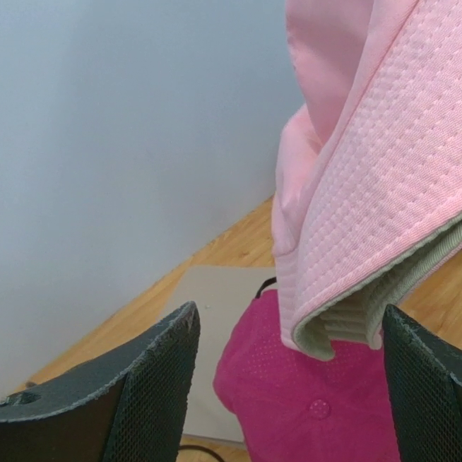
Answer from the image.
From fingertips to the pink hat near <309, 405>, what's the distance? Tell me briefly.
roughly 216 mm
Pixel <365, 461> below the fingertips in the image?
yes
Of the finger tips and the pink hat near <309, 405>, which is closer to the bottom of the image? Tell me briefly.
The pink hat near <309, 405> is nearer the bottom of the image than the finger tips.
